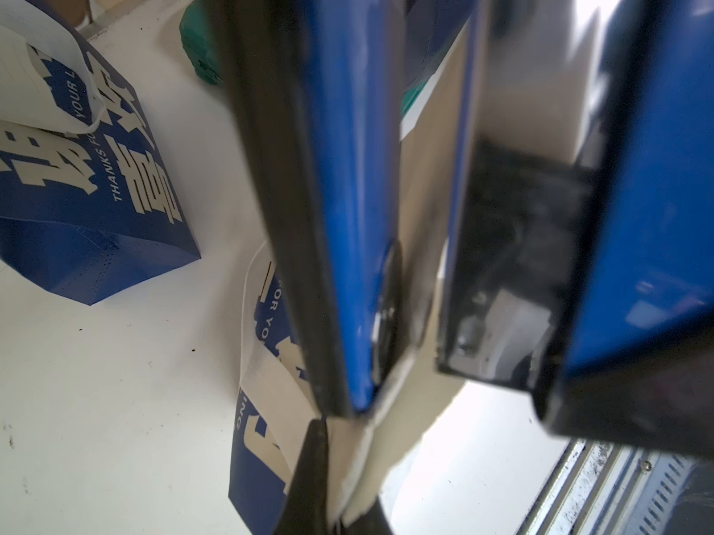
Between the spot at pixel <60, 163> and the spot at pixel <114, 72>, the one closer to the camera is the spot at pixel <60, 163>.
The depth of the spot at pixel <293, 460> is 132 mm.
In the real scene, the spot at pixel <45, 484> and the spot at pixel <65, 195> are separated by 260 mm, point to point.
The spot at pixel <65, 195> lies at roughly 159 mm from the camera.
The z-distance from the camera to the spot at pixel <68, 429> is 254 mm.
